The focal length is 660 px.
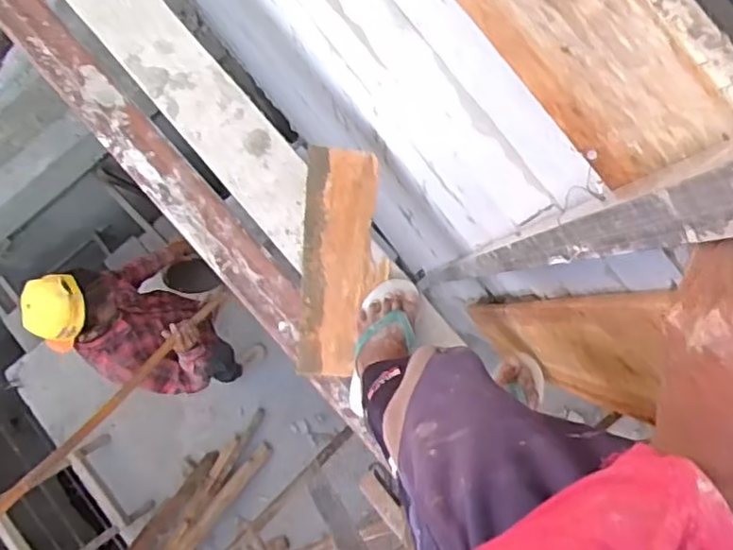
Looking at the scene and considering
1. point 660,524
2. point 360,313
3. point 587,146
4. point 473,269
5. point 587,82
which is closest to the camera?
point 660,524

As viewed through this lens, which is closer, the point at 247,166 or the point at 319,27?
the point at 319,27

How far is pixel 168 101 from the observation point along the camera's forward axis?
1.34 metres

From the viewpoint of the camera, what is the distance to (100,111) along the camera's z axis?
134.3 centimetres

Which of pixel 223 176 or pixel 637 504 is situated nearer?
pixel 637 504

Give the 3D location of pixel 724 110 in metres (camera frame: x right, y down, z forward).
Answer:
(0.174, -0.080, 0.321)

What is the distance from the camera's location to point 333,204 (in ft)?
4.18

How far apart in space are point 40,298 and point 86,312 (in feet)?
0.42

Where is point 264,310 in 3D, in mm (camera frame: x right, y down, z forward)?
(-203, 71, 1324)

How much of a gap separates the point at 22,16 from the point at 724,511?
151.3cm

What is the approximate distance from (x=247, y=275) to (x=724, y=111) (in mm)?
1075

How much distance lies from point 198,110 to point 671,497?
3.974 feet

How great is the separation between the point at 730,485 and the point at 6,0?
154.2cm

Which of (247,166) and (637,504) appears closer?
(637,504)

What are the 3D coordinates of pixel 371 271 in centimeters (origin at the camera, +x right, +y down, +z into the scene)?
(1.0, -0.6, 127.7)

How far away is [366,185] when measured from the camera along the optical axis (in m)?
1.26

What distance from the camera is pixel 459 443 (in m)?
0.55

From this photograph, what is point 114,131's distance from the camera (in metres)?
1.34

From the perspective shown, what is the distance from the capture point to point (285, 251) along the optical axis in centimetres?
130.9

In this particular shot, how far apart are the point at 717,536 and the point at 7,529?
2.67 meters

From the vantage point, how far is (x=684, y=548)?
0.29 meters

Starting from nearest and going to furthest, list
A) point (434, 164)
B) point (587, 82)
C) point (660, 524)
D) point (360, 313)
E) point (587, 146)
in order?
point (660, 524), point (587, 82), point (587, 146), point (434, 164), point (360, 313)

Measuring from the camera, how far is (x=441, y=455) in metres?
0.55
